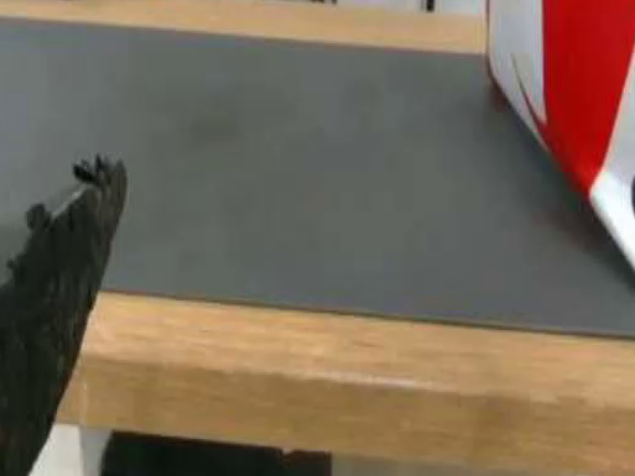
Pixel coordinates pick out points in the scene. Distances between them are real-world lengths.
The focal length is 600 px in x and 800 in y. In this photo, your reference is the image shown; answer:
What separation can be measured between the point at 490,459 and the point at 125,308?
0.130 m

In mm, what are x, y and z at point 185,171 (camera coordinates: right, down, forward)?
(-70, -27, 318)

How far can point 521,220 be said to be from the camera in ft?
0.933

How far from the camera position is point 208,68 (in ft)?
1.579

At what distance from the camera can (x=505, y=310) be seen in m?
0.224

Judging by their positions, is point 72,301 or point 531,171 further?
point 531,171

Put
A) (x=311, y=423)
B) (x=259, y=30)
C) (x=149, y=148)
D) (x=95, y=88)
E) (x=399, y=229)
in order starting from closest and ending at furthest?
(x=311, y=423), (x=399, y=229), (x=149, y=148), (x=95, y=88), (x=259, y=30)

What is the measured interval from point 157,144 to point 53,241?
253 millimetres

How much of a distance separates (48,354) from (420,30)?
645 mm

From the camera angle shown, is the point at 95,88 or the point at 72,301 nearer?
the point at 72,301

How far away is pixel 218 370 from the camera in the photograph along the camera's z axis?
0.195 metres

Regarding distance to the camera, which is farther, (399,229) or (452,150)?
(452,150)

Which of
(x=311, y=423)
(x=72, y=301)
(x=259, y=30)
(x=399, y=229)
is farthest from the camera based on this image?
(x=259, y=30)

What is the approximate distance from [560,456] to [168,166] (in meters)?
0.217

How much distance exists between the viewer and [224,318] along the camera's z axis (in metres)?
0.213

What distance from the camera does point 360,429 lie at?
0.646 feet

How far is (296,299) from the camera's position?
224 millimetres

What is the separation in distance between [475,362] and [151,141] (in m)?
0.224

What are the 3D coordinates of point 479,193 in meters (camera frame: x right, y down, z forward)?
(0.084, -0.018, 0.309)

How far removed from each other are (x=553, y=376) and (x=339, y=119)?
0.759 ft

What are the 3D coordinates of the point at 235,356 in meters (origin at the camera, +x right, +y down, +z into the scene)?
(-0.026, 0.029, 0.198)

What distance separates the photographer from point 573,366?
20.1 centimetres

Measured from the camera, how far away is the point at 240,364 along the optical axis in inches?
7.70
